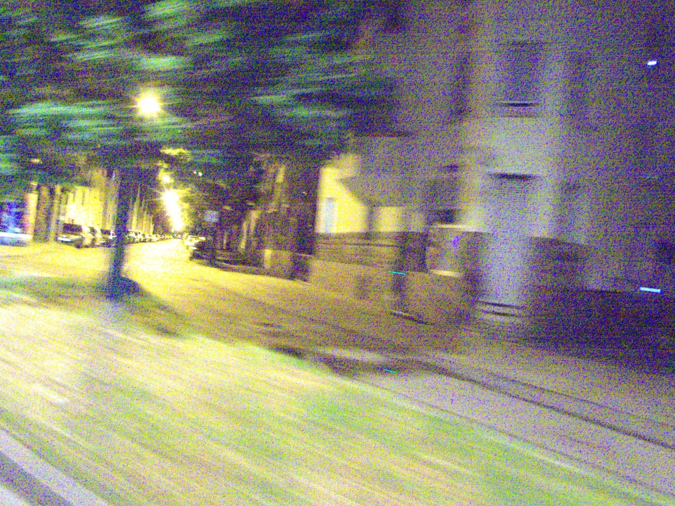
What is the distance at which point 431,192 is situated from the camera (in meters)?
12.9

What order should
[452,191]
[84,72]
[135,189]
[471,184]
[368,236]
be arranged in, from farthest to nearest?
[368,236]
[452,191]
[471,184]
[135,189]
[84,72]

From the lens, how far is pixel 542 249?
10.5 m

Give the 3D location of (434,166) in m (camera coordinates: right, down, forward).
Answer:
(2.63, -2.24, 12.51)

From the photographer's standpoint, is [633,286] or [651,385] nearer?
[651,385]

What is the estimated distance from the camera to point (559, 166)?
10.5 meters

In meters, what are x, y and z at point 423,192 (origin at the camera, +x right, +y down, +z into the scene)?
(2.40, -1.61, 13.02)

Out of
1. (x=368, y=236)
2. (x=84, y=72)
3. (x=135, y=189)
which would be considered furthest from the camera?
(x=368, y=236)

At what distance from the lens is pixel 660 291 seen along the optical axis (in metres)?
14.1

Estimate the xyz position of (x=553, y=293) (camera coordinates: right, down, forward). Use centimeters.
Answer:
(498, 89, 1054)

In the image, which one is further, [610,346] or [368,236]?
[368,236]

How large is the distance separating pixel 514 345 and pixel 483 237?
254cm

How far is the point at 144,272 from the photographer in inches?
752

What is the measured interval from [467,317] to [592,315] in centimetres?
341

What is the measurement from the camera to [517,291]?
1085 cm

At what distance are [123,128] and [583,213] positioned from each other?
33.7 feet

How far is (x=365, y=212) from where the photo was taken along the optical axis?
15635mm

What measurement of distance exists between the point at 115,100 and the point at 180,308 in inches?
215

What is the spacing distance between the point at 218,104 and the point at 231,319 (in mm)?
5764

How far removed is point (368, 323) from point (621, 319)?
718cm

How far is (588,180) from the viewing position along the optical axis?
36.7ft

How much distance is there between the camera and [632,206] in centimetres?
1248

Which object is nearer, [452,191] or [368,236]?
[452,191]
